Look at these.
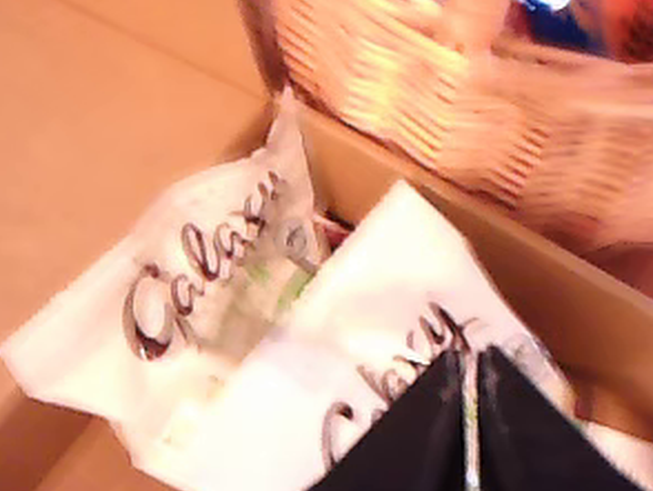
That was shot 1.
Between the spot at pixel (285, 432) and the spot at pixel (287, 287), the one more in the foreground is the spot at pixel (285, 432).
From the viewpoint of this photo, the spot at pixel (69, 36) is 0.348 metres away.
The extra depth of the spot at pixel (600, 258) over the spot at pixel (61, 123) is 0.056 metres.
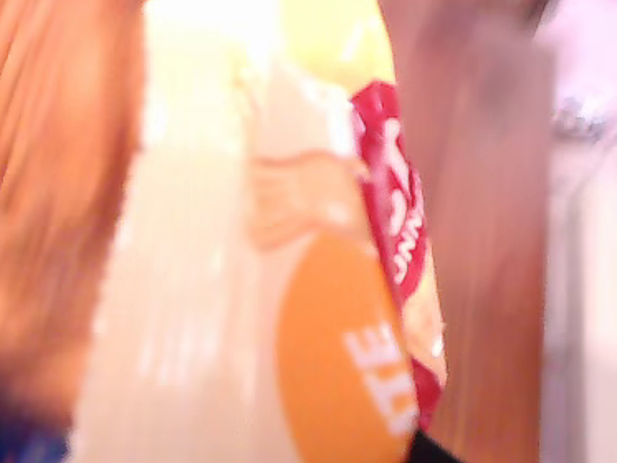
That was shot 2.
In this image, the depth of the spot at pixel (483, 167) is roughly 0.543 metres.
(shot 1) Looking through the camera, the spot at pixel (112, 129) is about 0.331 metres away.
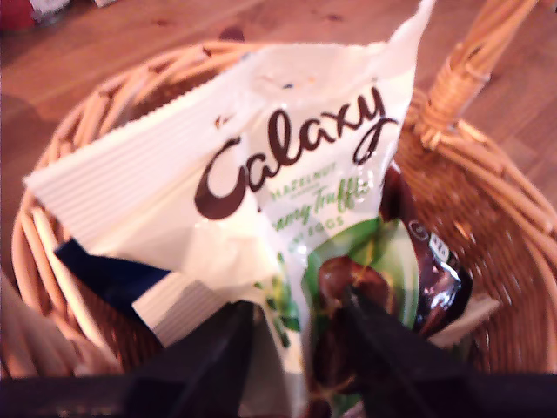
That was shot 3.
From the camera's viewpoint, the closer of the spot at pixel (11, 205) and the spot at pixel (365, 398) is the spot at pixel (365, 398).
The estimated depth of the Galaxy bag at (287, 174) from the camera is 0.110 metres.
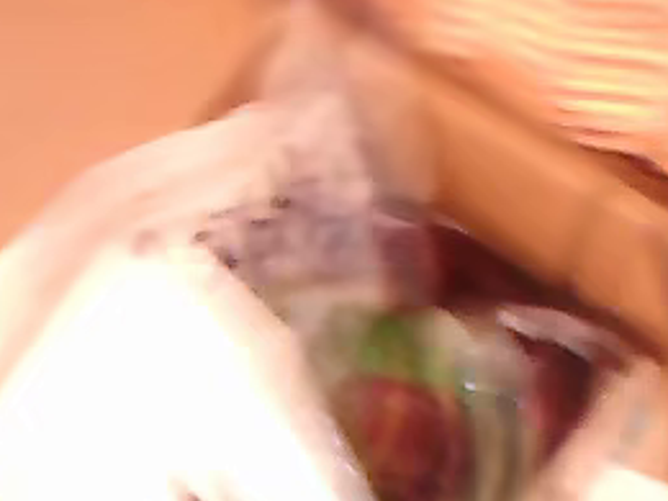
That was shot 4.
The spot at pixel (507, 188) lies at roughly 0.237 metres from the camera.
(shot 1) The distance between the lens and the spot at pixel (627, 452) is 0.350 metres.
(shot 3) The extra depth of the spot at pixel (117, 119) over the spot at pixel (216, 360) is 0.072 metres.
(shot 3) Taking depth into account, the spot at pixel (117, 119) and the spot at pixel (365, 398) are 0.137 metres apart.
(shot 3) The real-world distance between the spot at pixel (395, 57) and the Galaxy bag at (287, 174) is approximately 0.050 metres.
